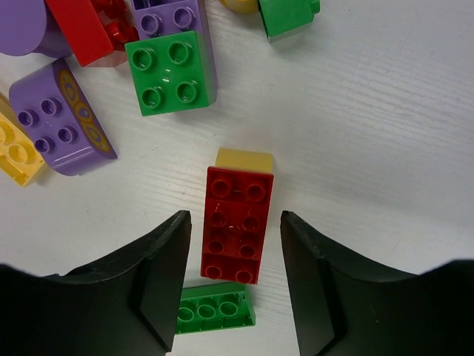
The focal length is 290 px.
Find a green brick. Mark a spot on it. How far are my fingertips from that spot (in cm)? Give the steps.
Where the fingertips would meet: at (234, 217), depth ≈ 14.9 cm
Green brick: at (215, 310), depth ≈ 19.9 cm
Forward = object depth - fingertip depth = 19.9 - 14.9 = 5.0 cm
Right of the fingertips ≈ -1.3 cm
Down from the fingertips ≈ 7.1 cm
Distance = √(forward² + right² + down²) = √(5.0² + (-1.3)² + 7.1²) = 8.8 cm
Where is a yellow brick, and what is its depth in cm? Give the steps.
Pixel: (244, 158)
Edges: (216, 157), (271, 163)
Size in the image = √((271 - 216)² + (163 - 157)²) = 55 px
Physical size ≈ 3.0 cm
Depth = focal length · physical size / size in the image = 290 · 3.0 / 55 = 15.8 cm
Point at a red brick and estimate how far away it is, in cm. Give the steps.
Pixel: (237, 222)
Edges: (204, 222), (265, 229)
Size in the image = √((265 - 204)² + (229 - 222)²) = 61 px
Physical size ≈ 3.1 cm
Depth = focal length · physical size / size in the image = 290 · 3.1 / 61 = 14.7 cm
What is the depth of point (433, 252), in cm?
18.3
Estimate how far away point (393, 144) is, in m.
0.162
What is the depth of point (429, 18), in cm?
14.0
